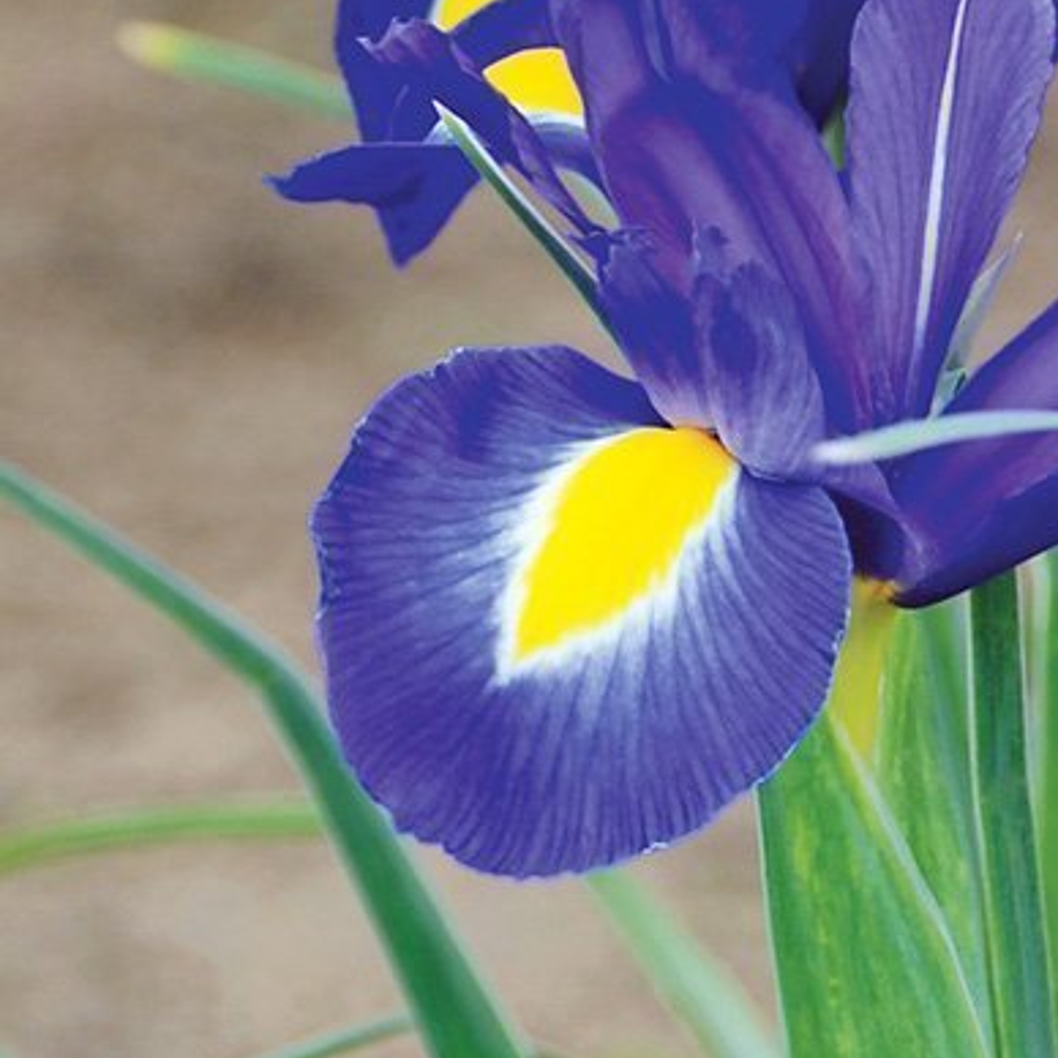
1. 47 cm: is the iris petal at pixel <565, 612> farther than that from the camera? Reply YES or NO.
NO
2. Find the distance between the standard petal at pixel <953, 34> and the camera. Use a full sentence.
The standard petal at pixel <953, 34> has a depth from the camera of 38.6 cm.
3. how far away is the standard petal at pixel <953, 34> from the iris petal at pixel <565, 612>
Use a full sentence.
In the real scene, the iris petal at pixel <565, 612> and the standard petal at pixel <953, 34> are separated by 6.6 cm, point to point.
